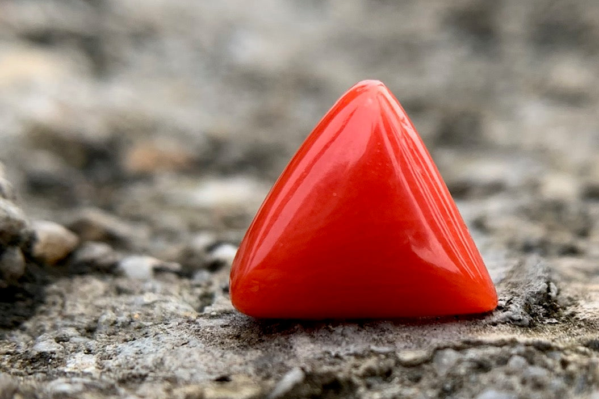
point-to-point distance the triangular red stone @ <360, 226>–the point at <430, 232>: 0.3 cm
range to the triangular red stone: 4.4 cm
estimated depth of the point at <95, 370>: 4.3 cm
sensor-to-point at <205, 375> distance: 4.3 cm
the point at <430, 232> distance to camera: 4.5 cm
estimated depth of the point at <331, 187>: 4.4 cm
